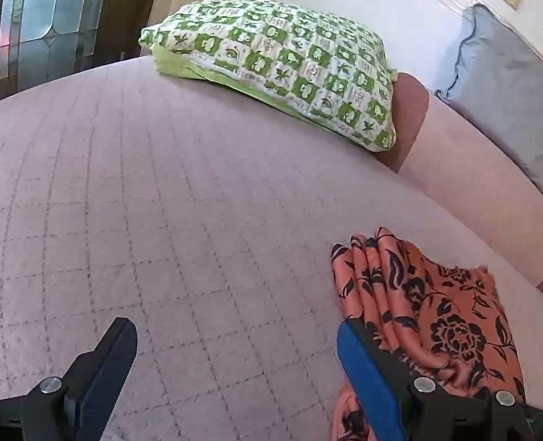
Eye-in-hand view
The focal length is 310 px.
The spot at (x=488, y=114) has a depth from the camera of 63 cm.
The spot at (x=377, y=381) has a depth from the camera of 8 cm.
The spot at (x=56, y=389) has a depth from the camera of 6 cm.
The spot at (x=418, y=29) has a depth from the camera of 72 cm.
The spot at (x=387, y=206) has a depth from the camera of 47 cm.
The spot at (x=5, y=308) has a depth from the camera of 14 cm.
